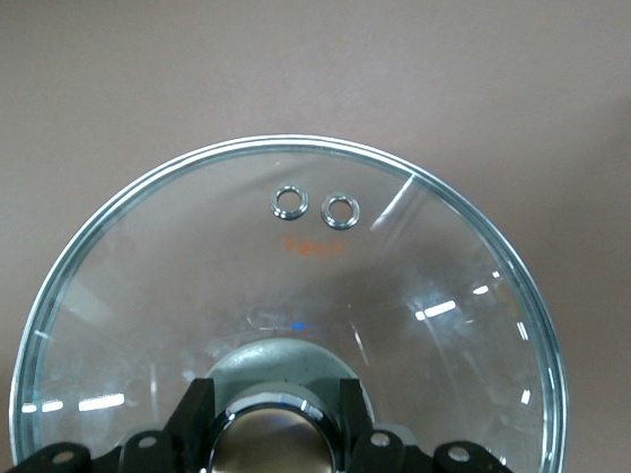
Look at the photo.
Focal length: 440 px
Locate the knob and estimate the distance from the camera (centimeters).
(273, 452), 13 cm
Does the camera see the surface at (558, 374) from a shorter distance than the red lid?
not in frame
